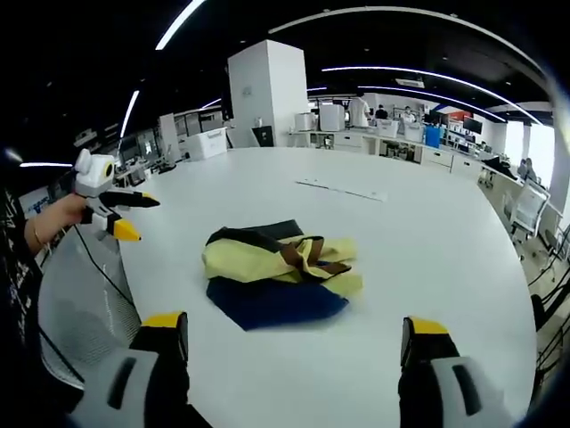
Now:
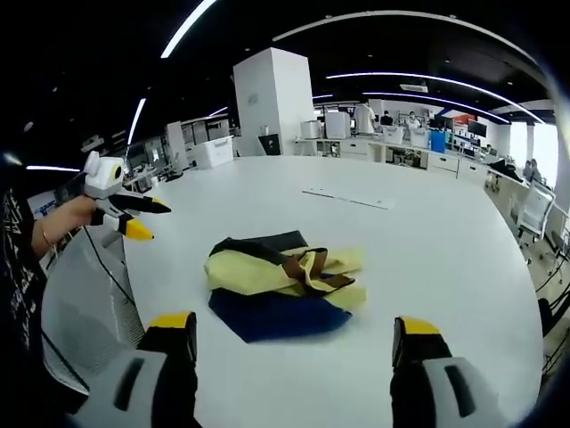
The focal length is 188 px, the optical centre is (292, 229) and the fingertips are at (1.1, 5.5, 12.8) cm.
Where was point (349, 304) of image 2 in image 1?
[346, 291]
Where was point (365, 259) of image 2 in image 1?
[360, 249]
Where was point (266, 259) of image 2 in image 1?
[263, 248]
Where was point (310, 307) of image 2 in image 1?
[307, 293]
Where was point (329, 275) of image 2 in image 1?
[326, 263]
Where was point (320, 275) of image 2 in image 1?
[316, 263]
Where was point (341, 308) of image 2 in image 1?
[338, 295]
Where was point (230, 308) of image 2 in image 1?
[228, 296]
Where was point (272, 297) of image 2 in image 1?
[270, 284]
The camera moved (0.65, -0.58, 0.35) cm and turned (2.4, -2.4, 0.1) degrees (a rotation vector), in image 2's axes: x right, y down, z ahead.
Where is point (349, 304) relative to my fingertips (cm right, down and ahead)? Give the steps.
In image 1: (346, 291)
Lens distortion: small
With the camera's turn undone = (346, 291) rotated by (-2.4, 2.4, -0.1) degrees = (356, 301)
Shift in x = 356 - 349 = 7 px, too small to triangulate
Depth ≈ 20.5 cm
Right of the camera ≈ 6.8 cm
Down from the camera ≈ 9.0 cm
Offset = (right, down, depth) - fingertips = (6.8, 9.0, 20.5) - (1.1, 5.5, 12.8) = (5.7, 3.5, 7.7) cm
Would closing now pinch that exact spot? no
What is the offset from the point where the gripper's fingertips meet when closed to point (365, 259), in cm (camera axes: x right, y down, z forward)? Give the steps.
In image 1: (360, 249)
Lens distortion: small
With the camera's turn undone = (360, 249) rotated by (-2.4, 2.4, -0.1) degrees = (369, 257)
Shift in x = 369 - 365 = 4 px, too small to triangulate
Depth ≈ 30.9 cm
Right of the camera ≈ 12.8 cm
Down from the camera ≈ 5.4 cm
Offset = (right, down, depth) - fingertips = (12.8, 5.4, 30.9) - (1.1, 5.5, 12.8) = (11.7, -0.1, 18.1) cm
Would closing now pinch that exact spot? no
